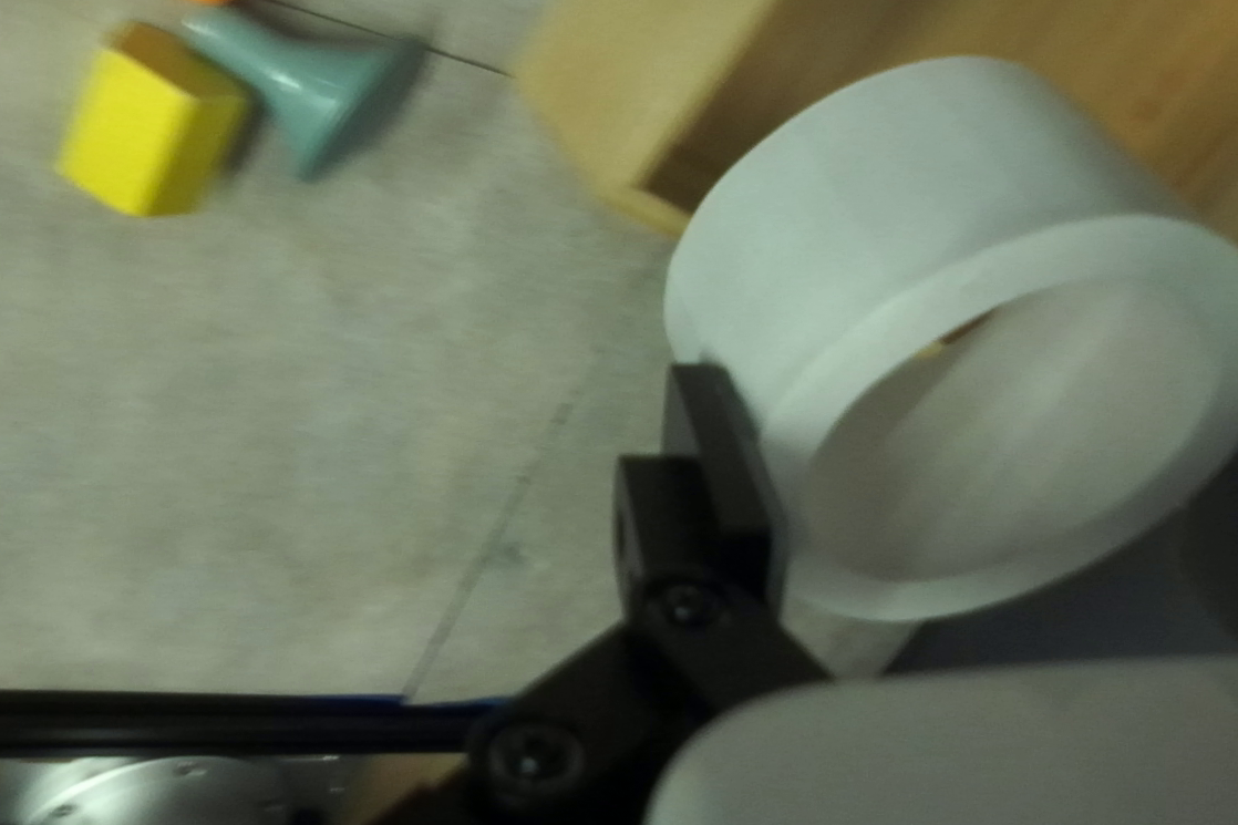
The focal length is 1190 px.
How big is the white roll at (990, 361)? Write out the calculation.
Physical size ≈ 7.2 cm
Opposite edges: (860, 81), (1085, 565)
Size in the image = √((1085 - 860)² + (565 - 81)²) = 534 px
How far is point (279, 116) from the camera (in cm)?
33.7
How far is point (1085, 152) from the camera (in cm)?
13.5
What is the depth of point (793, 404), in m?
0.135
